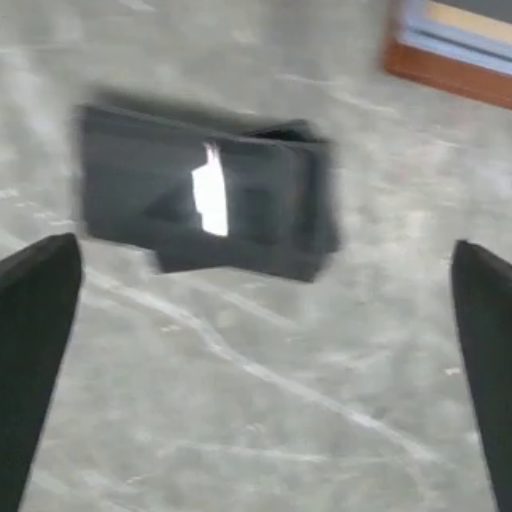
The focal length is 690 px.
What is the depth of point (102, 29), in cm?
26.9
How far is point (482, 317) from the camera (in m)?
0.125
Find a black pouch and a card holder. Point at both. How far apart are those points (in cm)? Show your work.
Black pouch: pixel (205, 204), depth: about 26.9 cm
Card holder: pixel (145, 182), depth: about 27.3 cm
Offset in the image plane: about 2.6 cm
Depth offset = 27.3 - 26.9 = 0.4 cm
Straight-line distance = sqrt(offset in the image plane^2 + depth offset^2) = sqrt(2.6^2 + 0.4^2) = 2.6 cm
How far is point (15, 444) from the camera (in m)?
0.116
